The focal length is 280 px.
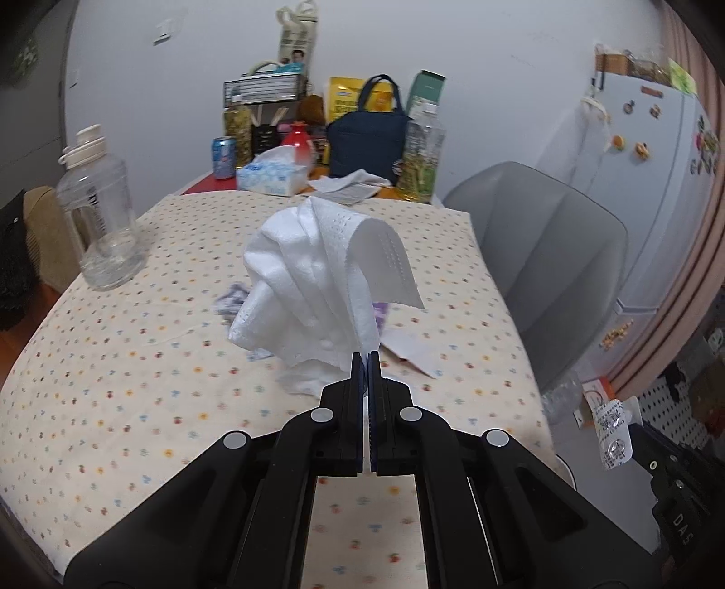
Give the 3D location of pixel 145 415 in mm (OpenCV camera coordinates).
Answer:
(-189, 110, 170)

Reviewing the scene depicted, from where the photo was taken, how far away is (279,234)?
10.9 cm

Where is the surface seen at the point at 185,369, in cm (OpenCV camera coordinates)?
(-16.7, 7.5, 21.7)

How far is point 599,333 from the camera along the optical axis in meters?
0.355

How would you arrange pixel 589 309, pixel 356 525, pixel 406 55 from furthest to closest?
pixel 406 55 → pixel 589 309 → pixel 356 525

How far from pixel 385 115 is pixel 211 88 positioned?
0.694m

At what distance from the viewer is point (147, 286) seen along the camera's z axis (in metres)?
0.295

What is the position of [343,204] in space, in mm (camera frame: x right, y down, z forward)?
(-35, -165, 519)

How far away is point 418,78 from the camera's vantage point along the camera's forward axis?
70.0 centimetres

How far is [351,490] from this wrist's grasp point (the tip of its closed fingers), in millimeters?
114

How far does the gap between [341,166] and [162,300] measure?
1.696ft

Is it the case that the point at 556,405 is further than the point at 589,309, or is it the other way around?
the point at 556,405

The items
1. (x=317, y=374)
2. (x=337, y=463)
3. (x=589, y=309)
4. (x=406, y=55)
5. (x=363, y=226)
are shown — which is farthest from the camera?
(x=406, y=55)

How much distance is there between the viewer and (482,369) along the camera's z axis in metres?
0.261

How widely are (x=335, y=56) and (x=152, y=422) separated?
1.056m

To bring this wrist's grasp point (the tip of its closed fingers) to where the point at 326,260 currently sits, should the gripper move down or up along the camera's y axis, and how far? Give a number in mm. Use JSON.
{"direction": "up", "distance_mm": 47}

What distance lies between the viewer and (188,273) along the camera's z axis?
0.323m

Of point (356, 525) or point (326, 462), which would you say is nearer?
point (326, 462)

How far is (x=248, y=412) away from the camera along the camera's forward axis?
0.199 m

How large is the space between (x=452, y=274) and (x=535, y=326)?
0.291 meters

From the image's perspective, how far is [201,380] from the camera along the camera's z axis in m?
0.213

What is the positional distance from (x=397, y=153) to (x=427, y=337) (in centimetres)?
49.8

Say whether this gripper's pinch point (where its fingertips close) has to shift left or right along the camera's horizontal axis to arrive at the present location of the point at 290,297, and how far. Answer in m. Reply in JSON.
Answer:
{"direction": "left", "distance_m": 0.031}

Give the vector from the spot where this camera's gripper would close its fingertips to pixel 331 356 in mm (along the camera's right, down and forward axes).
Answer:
(-15, 0, 11)

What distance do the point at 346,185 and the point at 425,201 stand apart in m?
0.186

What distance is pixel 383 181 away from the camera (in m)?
0.650

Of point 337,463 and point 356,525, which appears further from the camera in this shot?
point 356,525
